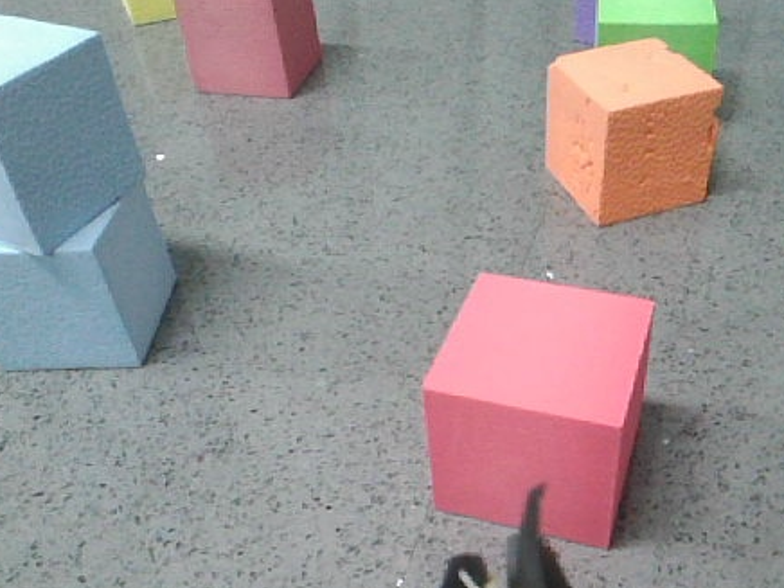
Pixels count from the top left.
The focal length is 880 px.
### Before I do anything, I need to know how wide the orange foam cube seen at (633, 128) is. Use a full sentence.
The orange foam cube seen at (633, 128) is approximately 8 centimeters in width.

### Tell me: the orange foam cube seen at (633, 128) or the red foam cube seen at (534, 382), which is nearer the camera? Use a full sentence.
Between the orange foam cube seen at (633, 128) and the red foam cube seen at (534, 382), the one closer to the camera is the red foam cube.

